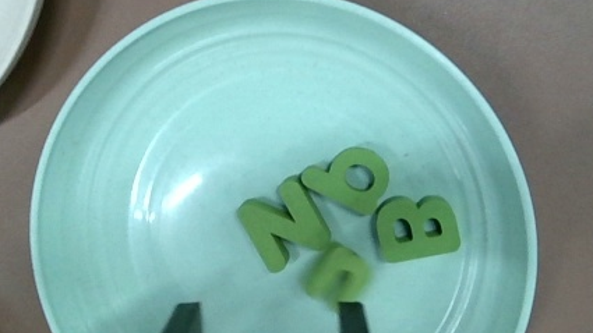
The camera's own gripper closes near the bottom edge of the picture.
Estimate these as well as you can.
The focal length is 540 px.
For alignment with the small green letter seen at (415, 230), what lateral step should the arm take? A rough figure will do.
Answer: Right: 5 cm
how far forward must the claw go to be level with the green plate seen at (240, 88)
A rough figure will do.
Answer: 7 cm
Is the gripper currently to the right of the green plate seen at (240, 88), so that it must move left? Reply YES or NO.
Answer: YES
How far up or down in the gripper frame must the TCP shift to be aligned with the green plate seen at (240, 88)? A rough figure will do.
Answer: Up: 7 cm
